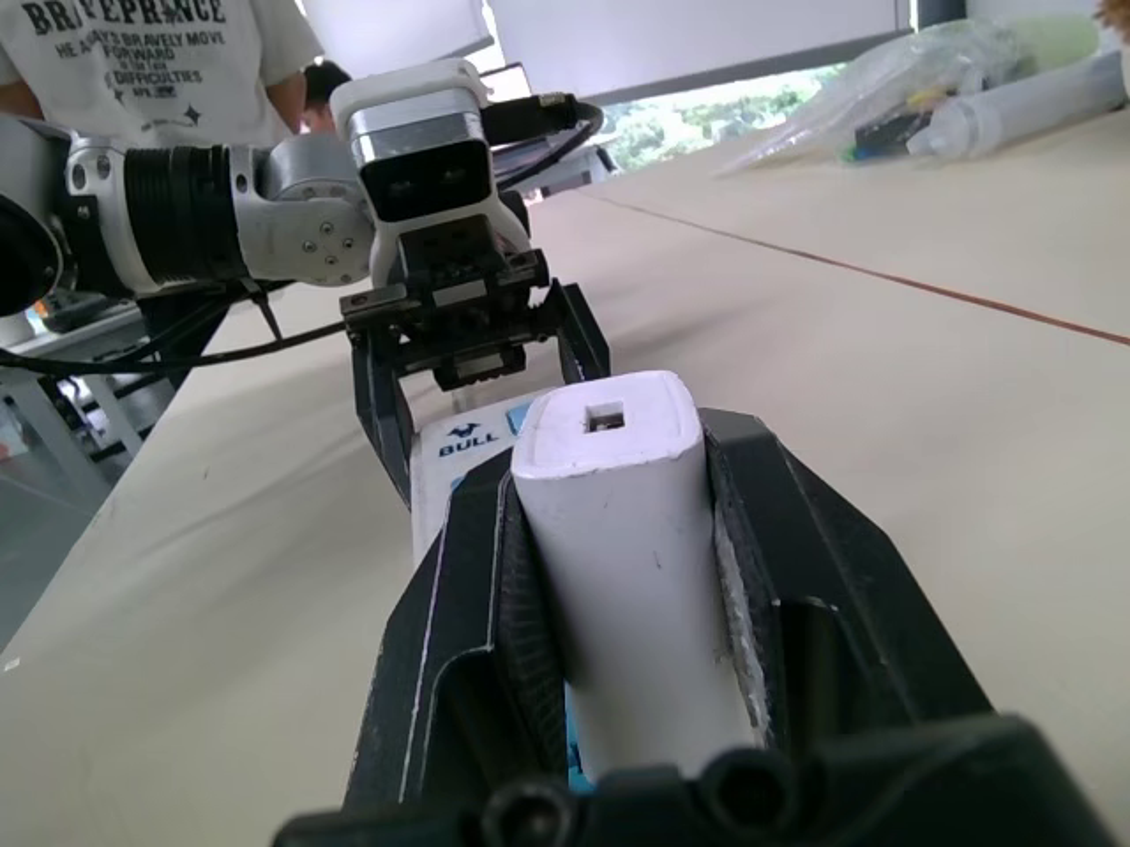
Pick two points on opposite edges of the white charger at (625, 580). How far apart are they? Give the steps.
Actual span ≈ 1.8 cm
Opposite edges: (555, 593), (713, 566)
Span in pixels = √((713 − 555)² + (593 − 566)²) = 160 px
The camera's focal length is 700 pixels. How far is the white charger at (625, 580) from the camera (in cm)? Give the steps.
Depth = focal length × actual span / span in pixels = 700 × 1.8 / 160 = 7.9 cm
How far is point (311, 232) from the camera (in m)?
0.29
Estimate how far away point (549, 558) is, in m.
0.08
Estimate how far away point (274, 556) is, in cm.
25.8
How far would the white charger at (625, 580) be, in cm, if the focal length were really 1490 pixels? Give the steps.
Depth = focal length × actual span / span in pixels = 1490 × 1.8 / 160 = 16.8 cm
